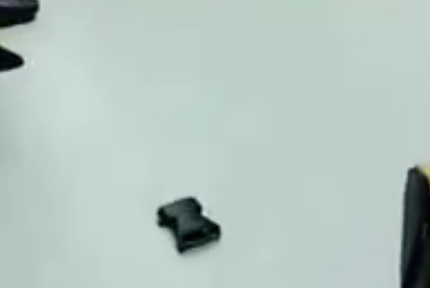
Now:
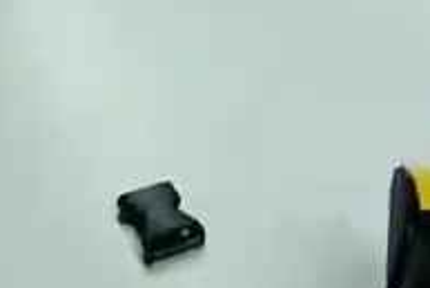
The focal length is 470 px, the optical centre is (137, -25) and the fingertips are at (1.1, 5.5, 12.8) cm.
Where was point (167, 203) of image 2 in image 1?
[191, 211]
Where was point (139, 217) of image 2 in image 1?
[173, 221]
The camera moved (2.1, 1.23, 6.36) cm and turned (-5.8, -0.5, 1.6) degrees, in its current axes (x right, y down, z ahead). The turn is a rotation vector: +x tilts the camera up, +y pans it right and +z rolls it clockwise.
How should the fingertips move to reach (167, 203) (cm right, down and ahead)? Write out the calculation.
Same point in image 1: (191, 211)
Lens distortion: too large to triangulate
Depth by eye ≈ 14.0 cm
Right of the camera ≈ 1.0 cm
Down from the camera ≈ 7.4 cm
Offset = (right, down, depth) − fingertips = (1.0, 7.4, 14.0) − (1.1, 5.5, 12.8) = (-0.1, 1.9, 1.2) cm
Between the fingers? no
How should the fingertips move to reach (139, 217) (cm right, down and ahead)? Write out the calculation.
Same point in image 1: (173, 221)
Lens distortion: too large to triangulate
Depth by eye ≈ 13.6 cm
Right of the camera ≈ 0.1 cm
Down from the camera ≈ 7.7 cm
Offset = (right, down, depth) − fingertips = (0.1, 7.7, 13.6) − (1.1, 5.5, 12.8) = (-1.0, 2.2, 0.8) cm
Between the fingers? no
